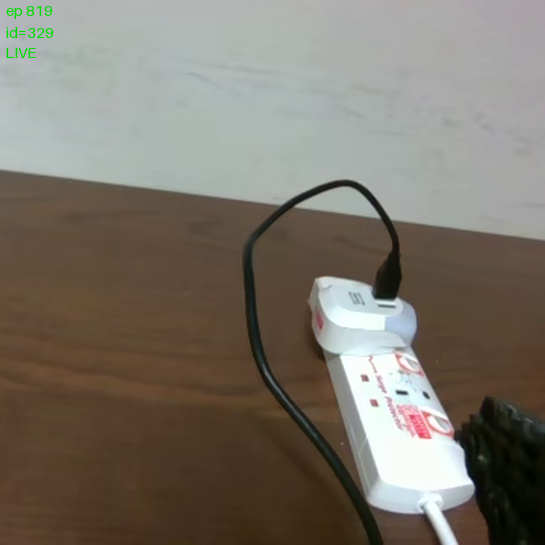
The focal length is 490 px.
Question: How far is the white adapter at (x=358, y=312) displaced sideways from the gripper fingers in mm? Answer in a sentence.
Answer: My estimate is 98 millimetres right.

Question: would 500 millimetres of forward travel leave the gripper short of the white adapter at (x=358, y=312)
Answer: No.

